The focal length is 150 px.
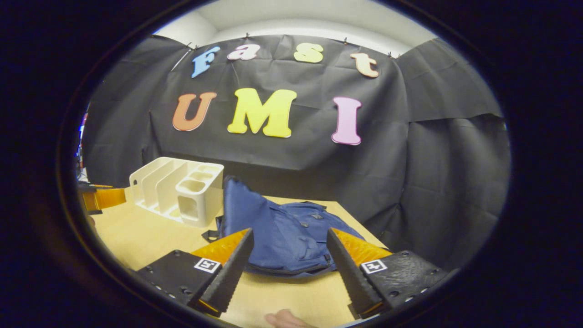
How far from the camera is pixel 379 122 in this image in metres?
0.736

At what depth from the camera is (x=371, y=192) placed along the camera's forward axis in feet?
2.643

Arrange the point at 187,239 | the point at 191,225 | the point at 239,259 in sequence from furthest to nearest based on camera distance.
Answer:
the point at 191,225
the point at 187,239
the point at 239,259

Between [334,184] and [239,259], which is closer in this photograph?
[239,259]

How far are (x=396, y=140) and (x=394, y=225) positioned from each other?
0.626m

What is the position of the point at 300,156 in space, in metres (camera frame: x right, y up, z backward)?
(0.058, 0.127, -0.782)

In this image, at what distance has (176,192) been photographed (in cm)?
35.8

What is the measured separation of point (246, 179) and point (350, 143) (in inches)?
24.17

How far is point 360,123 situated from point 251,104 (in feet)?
2.102

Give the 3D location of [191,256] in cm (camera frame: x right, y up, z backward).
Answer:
(-6.2, -5.6, -6.5)

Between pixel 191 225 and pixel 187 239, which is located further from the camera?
pixel 191 225

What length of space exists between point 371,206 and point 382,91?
86.3 cm

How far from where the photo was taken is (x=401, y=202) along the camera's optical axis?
0.761m

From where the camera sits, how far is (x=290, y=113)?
2.497 feet

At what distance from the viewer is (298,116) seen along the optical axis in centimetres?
76.4

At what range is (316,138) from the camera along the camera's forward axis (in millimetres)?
766

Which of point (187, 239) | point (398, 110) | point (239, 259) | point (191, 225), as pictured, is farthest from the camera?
point (398, 110)

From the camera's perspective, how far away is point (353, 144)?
2.494 ft

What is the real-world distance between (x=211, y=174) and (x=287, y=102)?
598mm

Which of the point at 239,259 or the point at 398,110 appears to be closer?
the point at 239,259

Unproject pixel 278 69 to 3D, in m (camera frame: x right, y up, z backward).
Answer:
(-0.076, 0.793, -0.718)

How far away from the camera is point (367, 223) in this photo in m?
0.841

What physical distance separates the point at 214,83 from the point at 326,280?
124.9cm
